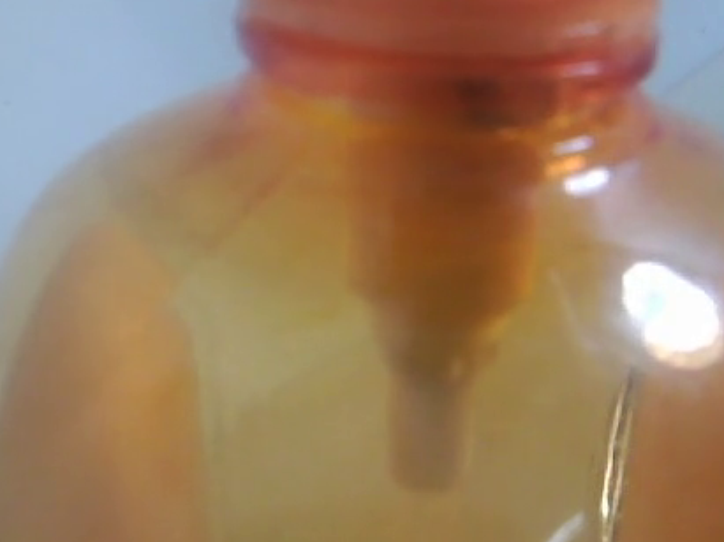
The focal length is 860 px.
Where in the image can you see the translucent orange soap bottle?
[441, 463]

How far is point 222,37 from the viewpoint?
357mm

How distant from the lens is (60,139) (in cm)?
35.5

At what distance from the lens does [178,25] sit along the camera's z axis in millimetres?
349

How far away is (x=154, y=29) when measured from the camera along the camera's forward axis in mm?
347
